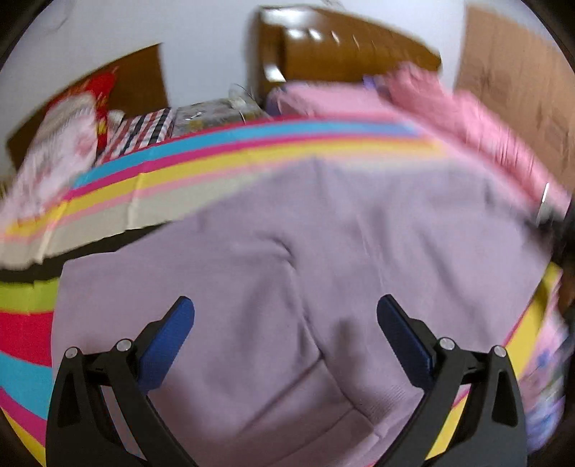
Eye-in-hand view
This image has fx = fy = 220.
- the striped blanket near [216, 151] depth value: 0.32 meters.
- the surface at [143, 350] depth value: 0.06 meters.
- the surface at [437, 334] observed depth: 0.13 meters.
